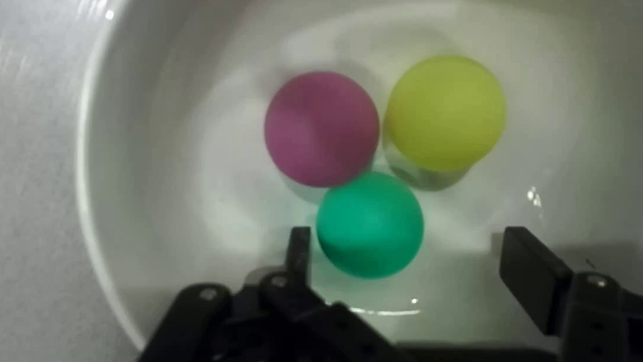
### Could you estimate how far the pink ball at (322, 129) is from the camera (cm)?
Estimated at 13.5 centimetres.

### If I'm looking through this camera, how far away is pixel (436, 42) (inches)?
6.3 inches, roughly.

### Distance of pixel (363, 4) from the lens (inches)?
Estimated at 5.9 inches.

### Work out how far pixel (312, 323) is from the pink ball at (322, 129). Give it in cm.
It comes to 6.3 centimetres.

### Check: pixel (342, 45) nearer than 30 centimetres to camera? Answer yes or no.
yes

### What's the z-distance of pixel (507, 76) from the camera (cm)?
Estimated at 16.3 centimetres.

